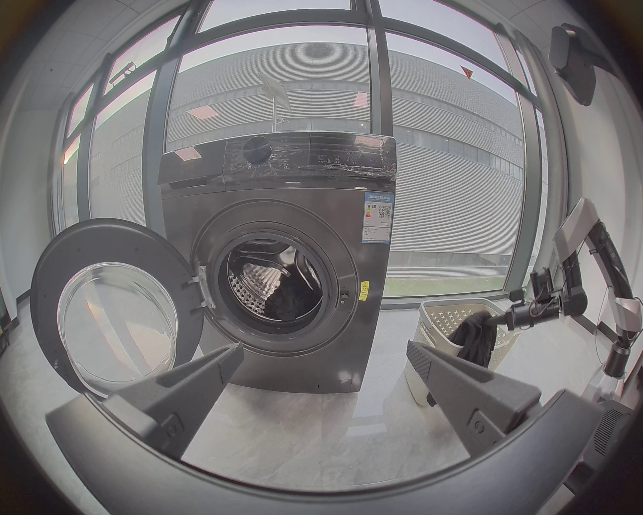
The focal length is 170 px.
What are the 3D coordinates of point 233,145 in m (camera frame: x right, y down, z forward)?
(-0.189, -0.245, 0.316)

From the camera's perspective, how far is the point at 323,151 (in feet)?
1.046

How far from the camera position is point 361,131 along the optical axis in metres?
0.873

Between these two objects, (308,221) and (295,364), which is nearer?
(308,221)

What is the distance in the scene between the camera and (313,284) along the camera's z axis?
491mm

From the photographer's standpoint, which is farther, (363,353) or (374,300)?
(363,353)

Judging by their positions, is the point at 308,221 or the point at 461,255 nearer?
the point at 308,221

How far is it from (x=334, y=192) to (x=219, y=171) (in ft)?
0.842

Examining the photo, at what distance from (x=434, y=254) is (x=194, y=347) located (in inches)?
53.35

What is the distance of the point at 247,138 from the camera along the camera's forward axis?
0.315 meters

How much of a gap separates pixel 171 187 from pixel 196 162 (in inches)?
4.08

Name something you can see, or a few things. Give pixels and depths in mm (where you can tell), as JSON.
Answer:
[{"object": "machine", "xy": [289, 255], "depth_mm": 451}, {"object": "drum", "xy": [284, 297]}]

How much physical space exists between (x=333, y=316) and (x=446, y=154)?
1.179 m

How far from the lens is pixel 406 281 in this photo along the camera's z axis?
3.693 feet

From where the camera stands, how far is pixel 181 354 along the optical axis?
35.4cm

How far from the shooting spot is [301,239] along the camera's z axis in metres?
0.392

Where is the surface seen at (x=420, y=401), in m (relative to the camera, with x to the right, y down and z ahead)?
(0.382, 0.550, 0.479)

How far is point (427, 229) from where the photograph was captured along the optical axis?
99.5cm
